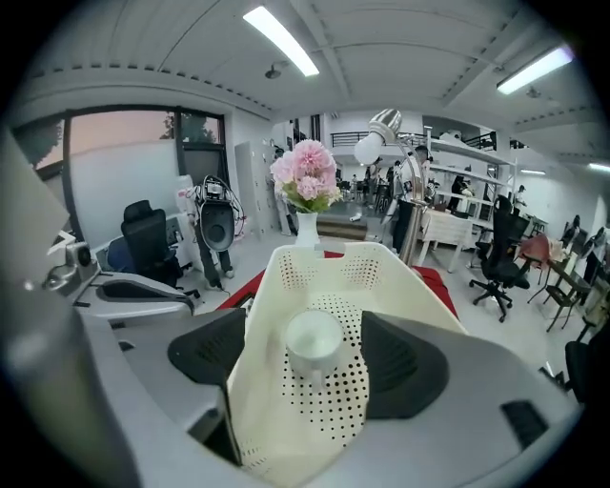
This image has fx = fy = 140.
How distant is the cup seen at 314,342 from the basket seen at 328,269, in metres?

About 0.20 meters apart.

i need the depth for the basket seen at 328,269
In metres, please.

Looks like 0.34 meters.

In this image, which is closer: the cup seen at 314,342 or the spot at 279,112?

The cup seen at 314,342, by the look of it.

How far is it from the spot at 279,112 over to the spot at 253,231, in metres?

Somewhere around 3.00 meters.

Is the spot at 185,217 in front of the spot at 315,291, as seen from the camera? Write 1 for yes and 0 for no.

0

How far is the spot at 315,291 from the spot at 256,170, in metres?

About 2.67 meters apart.

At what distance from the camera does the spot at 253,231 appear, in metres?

About 2.80 meters from the camera.

